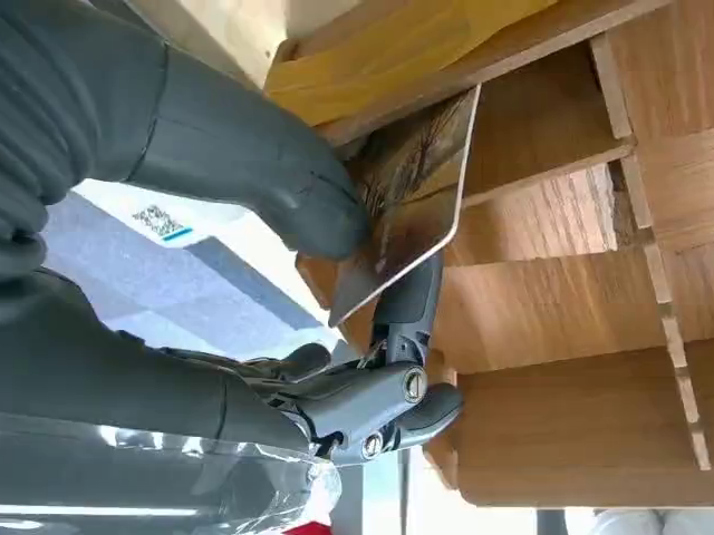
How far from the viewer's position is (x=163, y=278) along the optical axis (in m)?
1.946

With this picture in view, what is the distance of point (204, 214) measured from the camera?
230 millimetres

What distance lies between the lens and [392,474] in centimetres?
136.1

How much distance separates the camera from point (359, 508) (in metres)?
1.123

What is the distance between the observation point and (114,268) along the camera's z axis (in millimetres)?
1933

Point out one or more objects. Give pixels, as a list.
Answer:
- card (413, 195)
